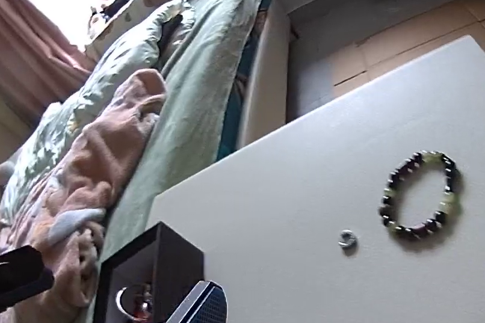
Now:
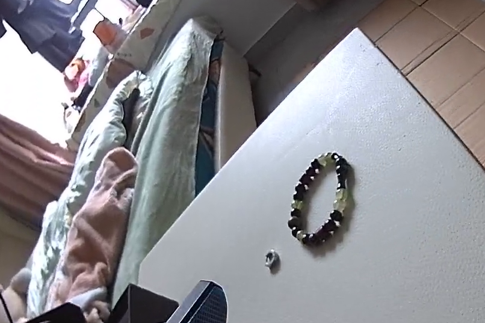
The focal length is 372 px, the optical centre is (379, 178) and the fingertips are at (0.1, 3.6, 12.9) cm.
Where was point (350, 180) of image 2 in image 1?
[457, 186]
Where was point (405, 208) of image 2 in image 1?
out of view
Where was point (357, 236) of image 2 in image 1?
[462, 243]
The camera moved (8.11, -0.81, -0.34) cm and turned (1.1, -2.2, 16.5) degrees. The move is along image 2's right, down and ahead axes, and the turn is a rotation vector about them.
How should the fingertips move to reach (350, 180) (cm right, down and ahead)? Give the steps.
Match in image 1: (457, 186)
Lens distortion: small
With the camera's turn undone = (457, 186) rotated by (-1.1, 2.2, -16.5) degrees = (472, 168)
Disparity in x = 472 - 350 = 122 px
Pixels from centre = 472 - 379 = 93 px
Depth = (focal length × move right - pixels from centre × move ahead) / disparity = (372 × 8.11 - 93 × (-0.34)) / 122 = (3016.92 - (-31.62)) / 122 = 3048.54 / 122 = 25.0 cm
Right of the camera = (x - centre x) × depth / focal length = (350 - 379) × 25.0 / 372 = -1.9 cm
Down from the camera = (y - centre y) × depth / focal length = (180 - 178) × 25.0 / 372 = 0.1 cm
Offset = (right, down, depth) - fingertips = (-1.9, 0.1, 25.0) - (0.1, 3.6, 12.9) = (-2.0, -3.5, 12.1) cm
If I closed now, would that point be between the fingertips? no
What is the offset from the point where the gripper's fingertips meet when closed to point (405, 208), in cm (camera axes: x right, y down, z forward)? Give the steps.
Match in image 1: out of view, so can't triangulate
Depth ≈ 20.6 cm
Right of the camera = (x - centre x) × depth / focal length = (405 - 379) × 20.6 / 372 = 1.4 cm
Down from the camera = (y - centre y) × depth / focal length = (208 - 178) × 20.6 / 372 = 1.7 cm
Offset = (right, down, depth) - fingertips = (1.4, 1.7, 20.6) - (0.1, 3.6, 12.9) = (1.3, -1.9, 7.7) cm
If I closed now, would that point be between the fingertips? no
